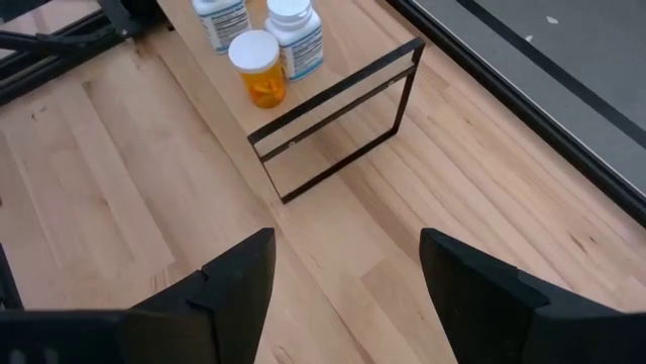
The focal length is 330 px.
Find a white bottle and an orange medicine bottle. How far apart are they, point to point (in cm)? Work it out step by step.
White bottle: at (293, 23), depth: about 29.2 cm
Orange medicine bottle: at (254, 51), depth: about 29.3 cm
Difference across the image: about 4.2 cm
Depth difference = 29.3 - 29.2 = 0.1 cm
Straight-line distance = sqrt(difference across the image^2 + depth difference^2) = sqrt(4.2^2 + 0.1^2) = 4.2 cm
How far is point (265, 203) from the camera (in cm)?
46.7
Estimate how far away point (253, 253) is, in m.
0.084
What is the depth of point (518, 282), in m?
0.068
